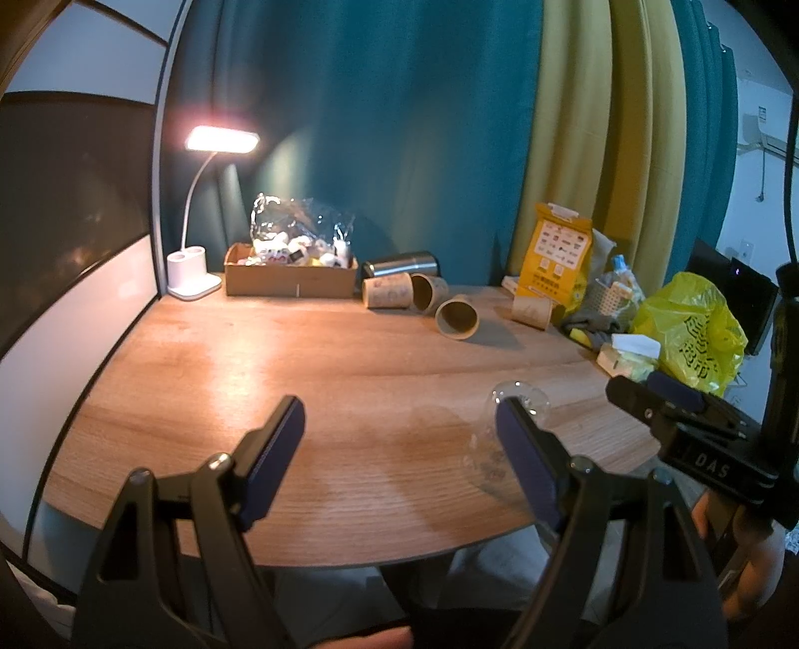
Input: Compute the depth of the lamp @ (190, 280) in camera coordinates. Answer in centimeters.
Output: Around 51 cm.
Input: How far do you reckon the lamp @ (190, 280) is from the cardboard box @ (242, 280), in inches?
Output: Around 5 in.
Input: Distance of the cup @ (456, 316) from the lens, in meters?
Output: Around 0.56 m.
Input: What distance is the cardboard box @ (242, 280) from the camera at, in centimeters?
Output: Around 52 cm.
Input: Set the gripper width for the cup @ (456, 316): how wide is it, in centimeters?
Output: Around 8 cm.
